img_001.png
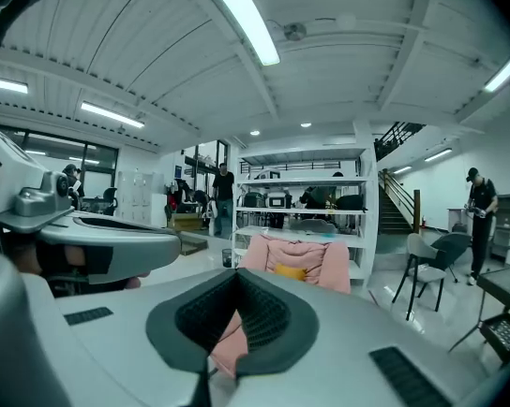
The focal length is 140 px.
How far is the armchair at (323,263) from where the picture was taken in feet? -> 3 feet.
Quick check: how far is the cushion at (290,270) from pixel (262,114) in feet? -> 10 feet.
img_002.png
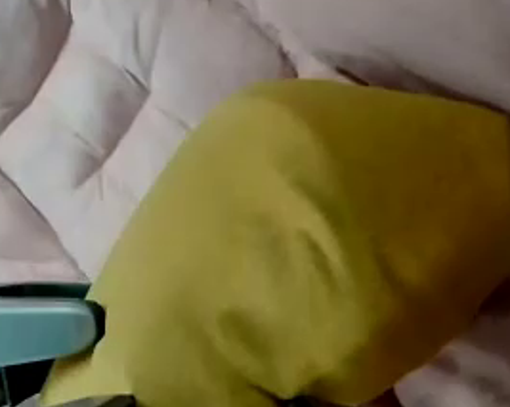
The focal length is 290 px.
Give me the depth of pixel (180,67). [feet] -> 1 foot.
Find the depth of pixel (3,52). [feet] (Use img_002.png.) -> 1 foot.
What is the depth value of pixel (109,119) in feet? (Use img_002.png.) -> 1 foot.
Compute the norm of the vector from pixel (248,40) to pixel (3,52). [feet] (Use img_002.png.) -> 1 foot.
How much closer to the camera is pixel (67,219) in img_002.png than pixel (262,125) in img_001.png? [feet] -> 8 feet.
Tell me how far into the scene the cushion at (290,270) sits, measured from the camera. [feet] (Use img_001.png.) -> 3 feet.
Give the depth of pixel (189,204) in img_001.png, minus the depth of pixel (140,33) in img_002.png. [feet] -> 14 feet.
